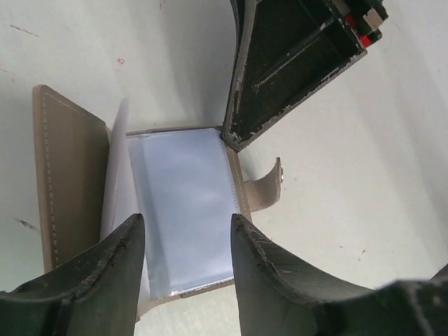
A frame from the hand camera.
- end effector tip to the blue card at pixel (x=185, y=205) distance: 6 centimeters.
